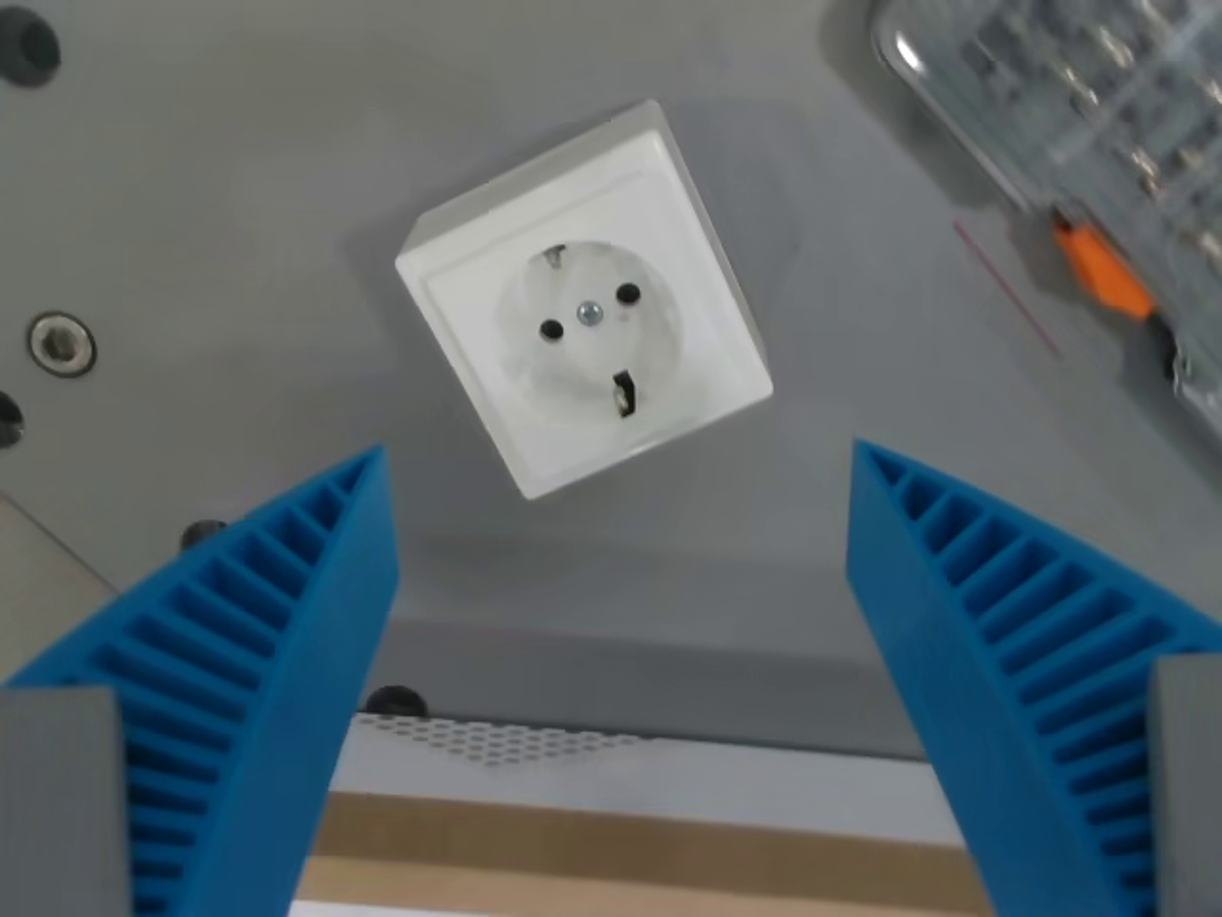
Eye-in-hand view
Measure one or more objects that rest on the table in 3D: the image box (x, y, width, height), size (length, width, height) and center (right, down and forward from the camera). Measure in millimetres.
white power socket: [397, 101, 376, 398]; [63, 62, 50]; [-4, -38, 265] mm

